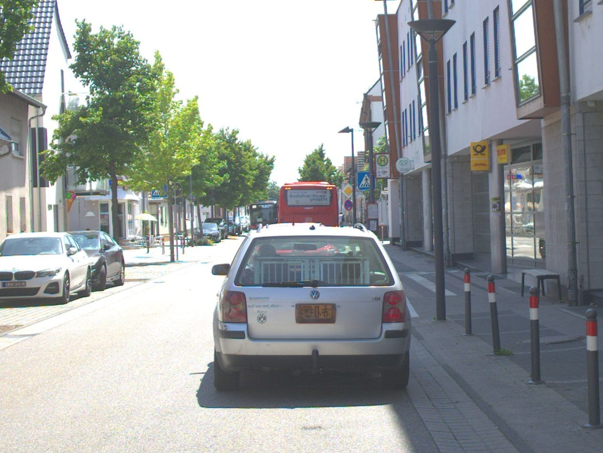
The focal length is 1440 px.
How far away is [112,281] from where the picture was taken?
34.4 meters

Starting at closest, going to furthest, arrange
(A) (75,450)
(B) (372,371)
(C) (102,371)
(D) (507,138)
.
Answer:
(A) (75,450), (B) (372,371), (C) (102,371), (D) (507,138)

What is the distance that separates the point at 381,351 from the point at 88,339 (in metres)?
8.38

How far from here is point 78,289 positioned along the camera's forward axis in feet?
94.4

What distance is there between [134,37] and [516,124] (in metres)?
14.8

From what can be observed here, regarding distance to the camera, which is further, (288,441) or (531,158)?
(531,158)

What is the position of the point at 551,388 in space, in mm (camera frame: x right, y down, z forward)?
(2141, 1378, 12328)

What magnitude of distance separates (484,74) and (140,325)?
53.3 feet

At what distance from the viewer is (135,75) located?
4024cm

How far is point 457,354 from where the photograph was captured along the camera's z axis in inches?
621

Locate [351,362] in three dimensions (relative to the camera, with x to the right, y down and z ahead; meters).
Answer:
(0.40, 1.09, 11.66)

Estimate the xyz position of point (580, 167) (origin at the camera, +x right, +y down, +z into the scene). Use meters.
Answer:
(4.15, -0.87, 21.36)

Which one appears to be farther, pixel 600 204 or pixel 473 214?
pixel 473 214

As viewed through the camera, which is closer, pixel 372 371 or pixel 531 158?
pixel 372 371

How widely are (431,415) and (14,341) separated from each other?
989cm

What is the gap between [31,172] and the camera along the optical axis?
50.3m

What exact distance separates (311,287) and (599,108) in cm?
1079

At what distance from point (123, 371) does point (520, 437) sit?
5932 millimetres

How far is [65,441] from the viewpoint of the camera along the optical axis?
9988 millimetres

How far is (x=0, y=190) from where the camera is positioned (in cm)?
4659

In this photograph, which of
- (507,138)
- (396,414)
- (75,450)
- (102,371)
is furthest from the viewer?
(507,138)

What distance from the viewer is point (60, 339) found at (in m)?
19.5

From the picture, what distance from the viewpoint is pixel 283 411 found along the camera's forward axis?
1132cm
